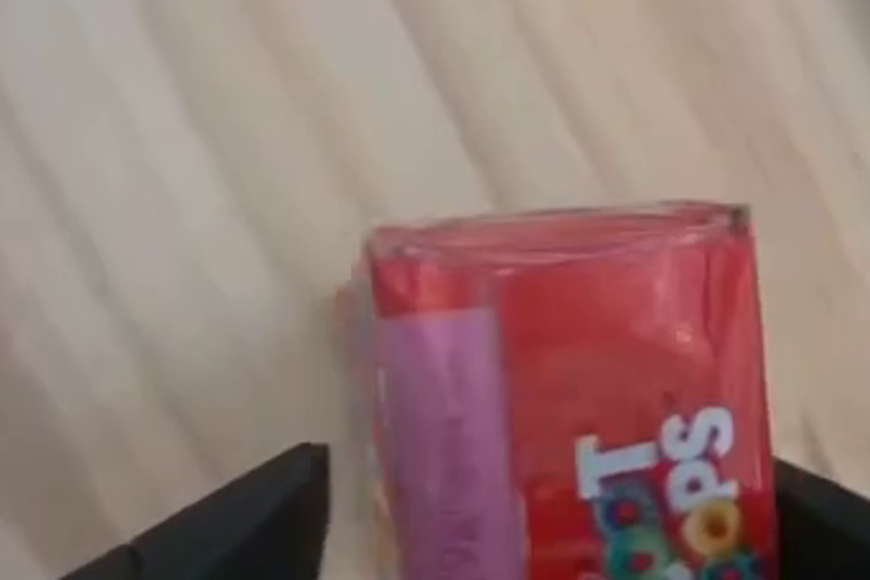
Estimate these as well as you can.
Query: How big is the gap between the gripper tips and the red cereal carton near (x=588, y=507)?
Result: That's about 0.8in.
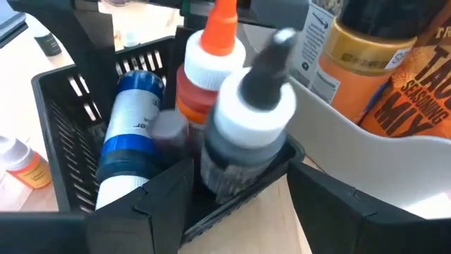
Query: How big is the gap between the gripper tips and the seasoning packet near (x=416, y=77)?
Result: That's about 4.6in.
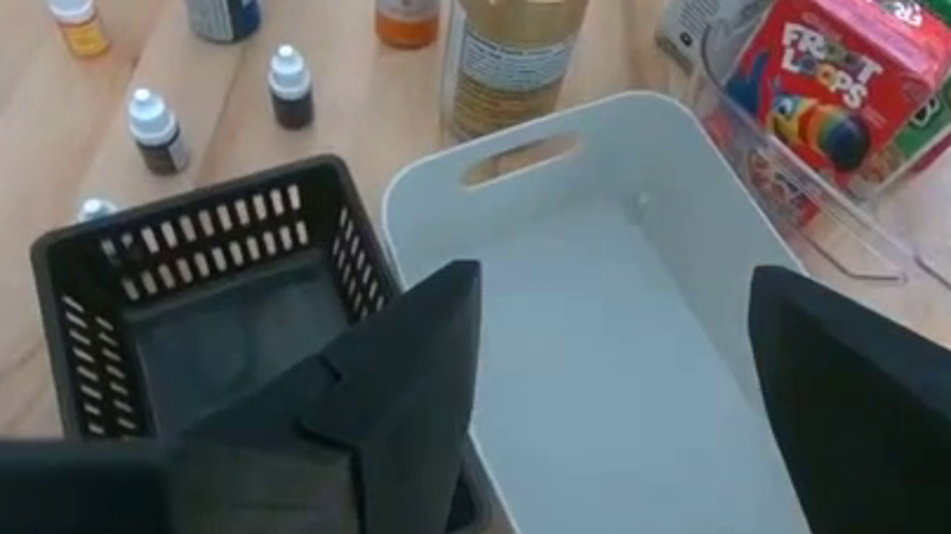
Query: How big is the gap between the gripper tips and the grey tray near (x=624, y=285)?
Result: That's about 10.1in.
